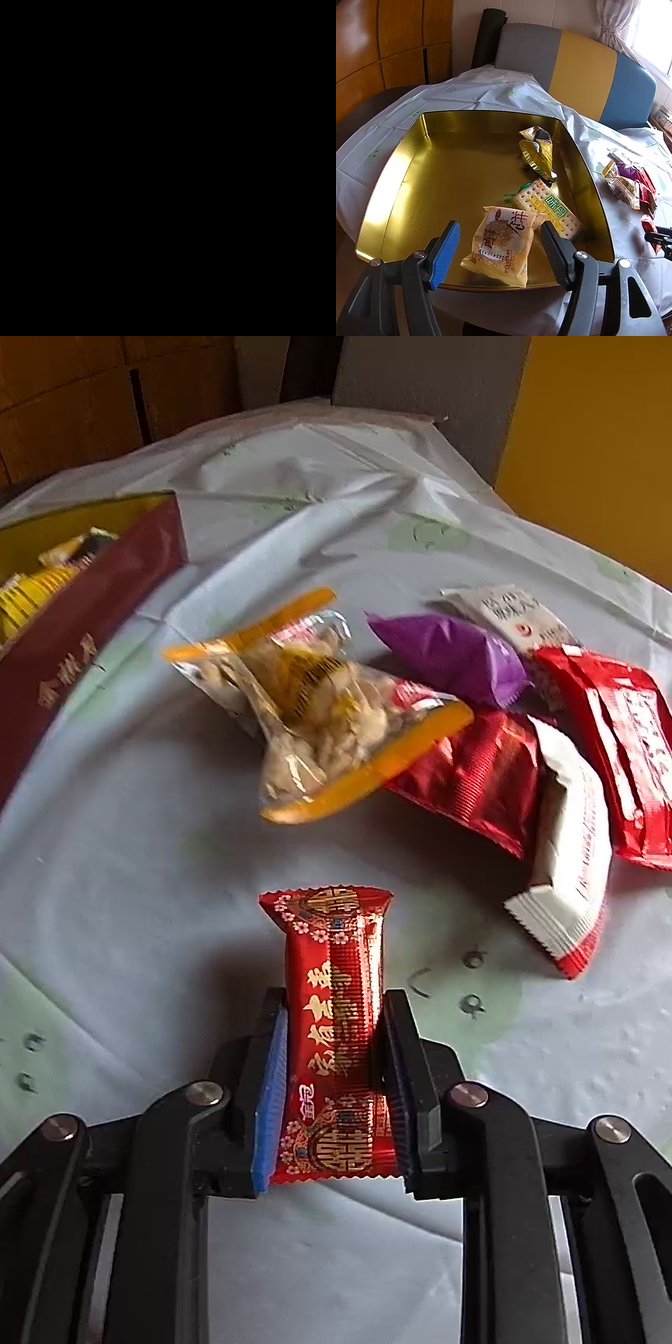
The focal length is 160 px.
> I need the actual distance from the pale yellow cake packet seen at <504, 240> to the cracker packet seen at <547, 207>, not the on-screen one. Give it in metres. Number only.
0.070
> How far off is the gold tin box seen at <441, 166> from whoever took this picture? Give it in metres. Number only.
0.245
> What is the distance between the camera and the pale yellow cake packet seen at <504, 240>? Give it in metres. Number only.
0.147
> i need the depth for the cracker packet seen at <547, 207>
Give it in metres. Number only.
0.184
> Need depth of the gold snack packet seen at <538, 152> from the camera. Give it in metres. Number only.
0.223
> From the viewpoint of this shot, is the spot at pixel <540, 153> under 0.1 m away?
No
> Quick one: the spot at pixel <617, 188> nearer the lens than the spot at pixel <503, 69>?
Yes
